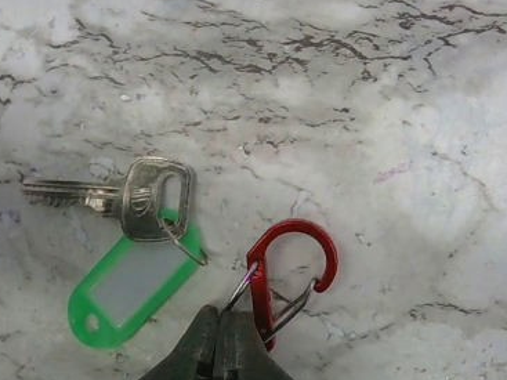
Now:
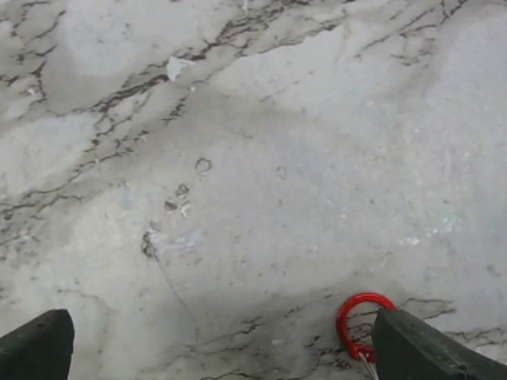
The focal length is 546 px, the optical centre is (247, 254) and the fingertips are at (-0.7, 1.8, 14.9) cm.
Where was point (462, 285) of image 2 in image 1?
out of view
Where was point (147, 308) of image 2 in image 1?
out of view
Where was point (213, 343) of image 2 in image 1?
out of view
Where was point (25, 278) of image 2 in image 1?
[393, 117]
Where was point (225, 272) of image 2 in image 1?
out of view
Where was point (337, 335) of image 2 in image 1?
out of view
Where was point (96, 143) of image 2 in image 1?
out of view
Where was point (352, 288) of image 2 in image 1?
out of view
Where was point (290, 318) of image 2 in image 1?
out of view
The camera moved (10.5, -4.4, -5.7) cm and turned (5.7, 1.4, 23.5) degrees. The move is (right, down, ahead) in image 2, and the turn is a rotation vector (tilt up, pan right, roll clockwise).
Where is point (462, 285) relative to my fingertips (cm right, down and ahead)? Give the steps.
Same point in image 1: out of view, so can't triangulate
Depth by eye ≈ 18.8 cm
Right of the camera = (x - centre x) · depth / focal length = (462 - 247) · 18.8 / 546 = 7.4 cm
Down from the camera = (y - centre y) · depth / focal length = (285 - 254) · 18.8 / 546 = 1.1 cm
From the fingertips = (right, down, depth) - fingertips = (7.4, 1.1, 18.8) - (-0.7, 1.8, 14.9) = (8.1, -0.7, 3.9) cm
Between the fingers? no
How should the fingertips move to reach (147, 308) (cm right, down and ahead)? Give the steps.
Same point in image 1: out of view, so can't triangulate
Depth by eye ≈ 20.2 cm
Right of the camera = (x - centre x) · depth / focal length = (147 - 247) · 20.2 / 546 = -3.7 cm
Down from the camera = (y - centre y) · depth / focal length = (308 - 254) · 20.2 / 546 = 2.0 cm
From the fingertips = (right, down, depth) - fingertips = (-3.7, 2.0, 20.2) - (-0.7, 1.8, 14.9) = (-3.0, 0.2, 5.3) cm
Between the fingers? no
